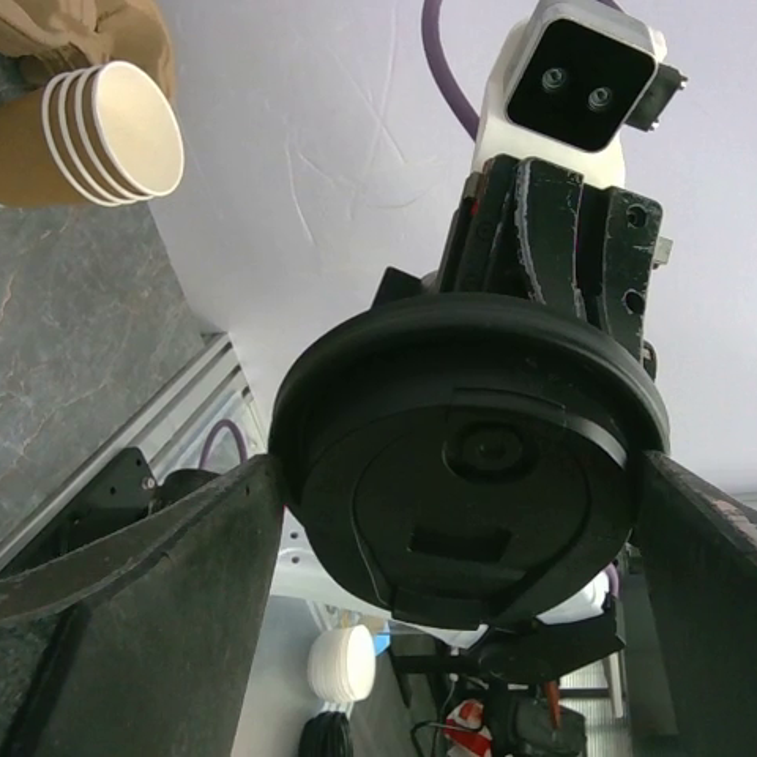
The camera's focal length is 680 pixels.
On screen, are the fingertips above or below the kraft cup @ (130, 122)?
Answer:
below
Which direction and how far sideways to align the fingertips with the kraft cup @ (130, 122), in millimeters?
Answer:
217 mm to the left
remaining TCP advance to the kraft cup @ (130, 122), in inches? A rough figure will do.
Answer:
13 in
